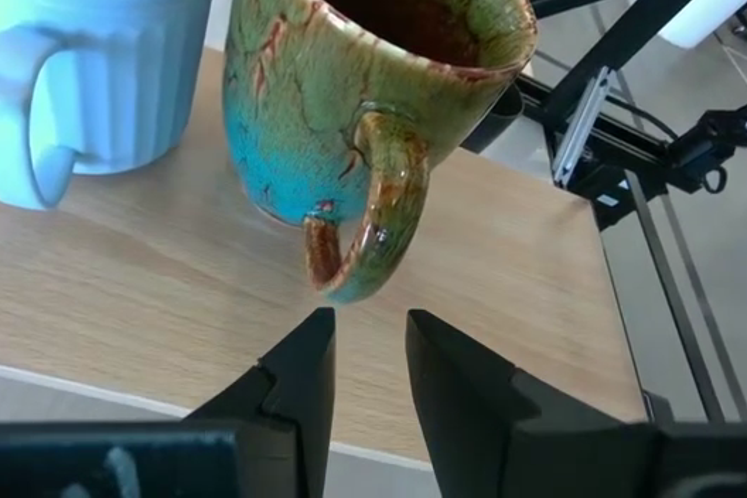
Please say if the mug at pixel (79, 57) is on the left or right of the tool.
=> Left, as far as I can tell.
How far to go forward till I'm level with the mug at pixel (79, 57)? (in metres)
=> 0.049 m more.
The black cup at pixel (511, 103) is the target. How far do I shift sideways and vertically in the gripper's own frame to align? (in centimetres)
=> The gripper should go 14.5 cm right and 3.8 cm up.
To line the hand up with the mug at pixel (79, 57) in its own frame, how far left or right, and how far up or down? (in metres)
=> The sideways and vertical offset from the gripper's axis to the mug at pixel (79, 57) is 0.085 m left and 0.063 m up.
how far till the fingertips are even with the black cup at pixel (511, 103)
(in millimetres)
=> Around 317 mm forward.
